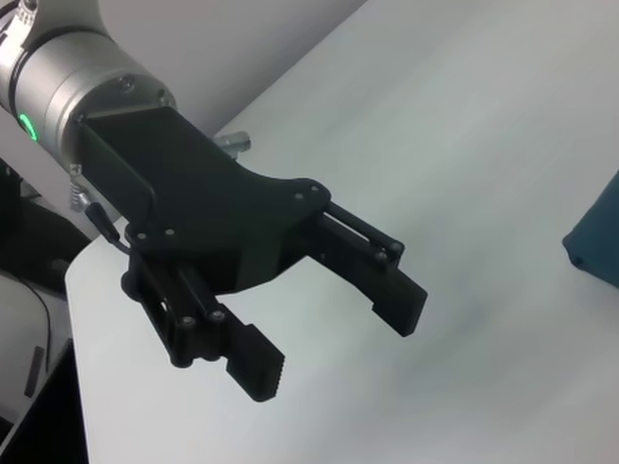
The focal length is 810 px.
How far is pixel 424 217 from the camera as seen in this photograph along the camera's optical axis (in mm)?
485

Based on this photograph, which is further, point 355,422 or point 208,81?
point 208,81

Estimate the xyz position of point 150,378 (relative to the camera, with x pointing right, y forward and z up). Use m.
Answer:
(-0.108, 0.554, -0.099)

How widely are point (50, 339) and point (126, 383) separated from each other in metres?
1.368

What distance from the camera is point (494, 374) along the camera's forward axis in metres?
0.368

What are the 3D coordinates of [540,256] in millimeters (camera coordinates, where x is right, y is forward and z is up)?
(114, 403, -12)

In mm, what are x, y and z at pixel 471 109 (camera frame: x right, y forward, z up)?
(105, 535, 79)

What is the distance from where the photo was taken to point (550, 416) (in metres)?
0.335

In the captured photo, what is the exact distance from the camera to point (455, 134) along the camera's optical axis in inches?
20.74

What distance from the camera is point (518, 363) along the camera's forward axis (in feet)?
1.194

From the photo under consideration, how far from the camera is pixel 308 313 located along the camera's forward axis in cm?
49.1

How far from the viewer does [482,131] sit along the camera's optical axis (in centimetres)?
50.9

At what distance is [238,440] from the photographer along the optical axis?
449mm

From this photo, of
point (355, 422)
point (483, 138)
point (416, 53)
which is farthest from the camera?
point (416, 53)

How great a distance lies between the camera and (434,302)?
0.426 metres

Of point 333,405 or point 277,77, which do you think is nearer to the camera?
point 333,405

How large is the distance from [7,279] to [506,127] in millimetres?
1564

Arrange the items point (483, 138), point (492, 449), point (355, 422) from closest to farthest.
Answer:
point (492, 449) < point (355, 422) < point (483, 138)

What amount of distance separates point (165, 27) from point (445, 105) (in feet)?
1.060

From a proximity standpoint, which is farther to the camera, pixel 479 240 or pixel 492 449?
pixel 479 240

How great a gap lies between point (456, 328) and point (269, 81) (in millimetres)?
473

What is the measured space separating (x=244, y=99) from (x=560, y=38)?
0.367m

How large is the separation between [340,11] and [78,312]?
0.380 meters
